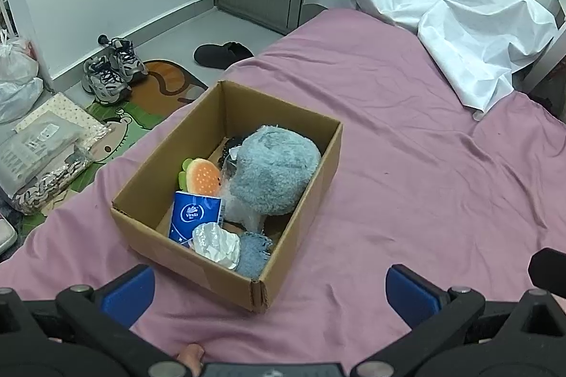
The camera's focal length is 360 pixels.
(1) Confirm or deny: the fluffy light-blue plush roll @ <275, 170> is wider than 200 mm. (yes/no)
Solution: no
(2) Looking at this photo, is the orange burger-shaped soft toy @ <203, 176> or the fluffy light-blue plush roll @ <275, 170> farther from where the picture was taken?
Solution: The orange burger-shaped soft toy.
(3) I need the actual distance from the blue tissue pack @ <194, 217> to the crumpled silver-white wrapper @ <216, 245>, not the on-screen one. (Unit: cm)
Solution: 5.0 cm or so.
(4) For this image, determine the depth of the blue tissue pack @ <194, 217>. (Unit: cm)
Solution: It's 33.4 cm away.
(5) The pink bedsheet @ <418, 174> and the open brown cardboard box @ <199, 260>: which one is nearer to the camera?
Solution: The open brown cardboard box is nearer the lens.
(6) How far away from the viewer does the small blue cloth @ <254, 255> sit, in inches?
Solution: 12.7 in from the camera.
